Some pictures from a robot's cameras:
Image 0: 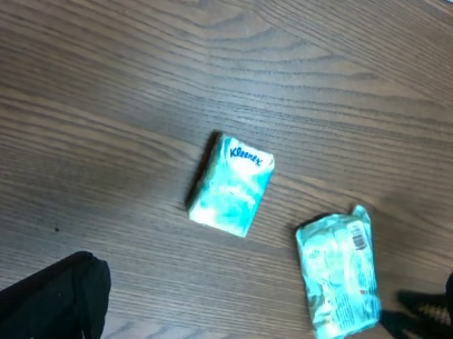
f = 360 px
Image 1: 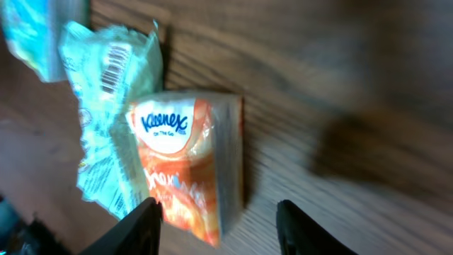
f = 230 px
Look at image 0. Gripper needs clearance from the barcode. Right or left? Left
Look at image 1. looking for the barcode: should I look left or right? Left
